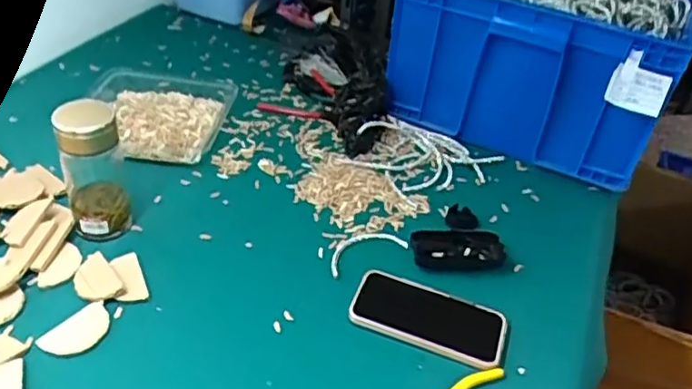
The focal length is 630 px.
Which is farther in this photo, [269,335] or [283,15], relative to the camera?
[283,15]

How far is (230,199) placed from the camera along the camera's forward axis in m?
0.81

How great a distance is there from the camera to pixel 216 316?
0.67m

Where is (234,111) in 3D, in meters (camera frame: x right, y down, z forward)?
(-0.173, -0.130, 0.971)

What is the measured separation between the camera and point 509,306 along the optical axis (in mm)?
692

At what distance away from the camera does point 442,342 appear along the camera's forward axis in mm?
642

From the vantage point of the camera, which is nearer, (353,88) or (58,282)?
(58,282)

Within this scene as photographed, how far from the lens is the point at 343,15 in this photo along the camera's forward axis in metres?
1.10

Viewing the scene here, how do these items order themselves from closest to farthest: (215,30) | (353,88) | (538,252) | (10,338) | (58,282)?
(10,338)
(58,282)
(538,252)
(353,88)
(215,30)

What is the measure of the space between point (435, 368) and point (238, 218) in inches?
12.16

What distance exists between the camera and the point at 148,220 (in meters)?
0.76

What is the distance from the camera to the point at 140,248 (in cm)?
72.9

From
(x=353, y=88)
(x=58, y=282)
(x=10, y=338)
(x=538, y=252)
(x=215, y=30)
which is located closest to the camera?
(x=10, y=338)

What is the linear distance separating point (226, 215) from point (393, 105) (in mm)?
334

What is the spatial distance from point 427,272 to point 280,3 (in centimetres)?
75.2

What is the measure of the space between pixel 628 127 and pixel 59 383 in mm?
715

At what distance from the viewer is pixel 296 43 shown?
44.68 inches

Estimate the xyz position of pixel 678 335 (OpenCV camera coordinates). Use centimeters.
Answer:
(55.1, 23.5, 104.2)

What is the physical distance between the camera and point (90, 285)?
665 mm

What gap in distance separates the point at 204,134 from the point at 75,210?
0.23 m

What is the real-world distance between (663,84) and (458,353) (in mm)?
431

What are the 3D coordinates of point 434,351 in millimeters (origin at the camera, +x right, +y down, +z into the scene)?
(91, 161, 641)

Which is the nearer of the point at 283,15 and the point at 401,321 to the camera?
the point at 401,321
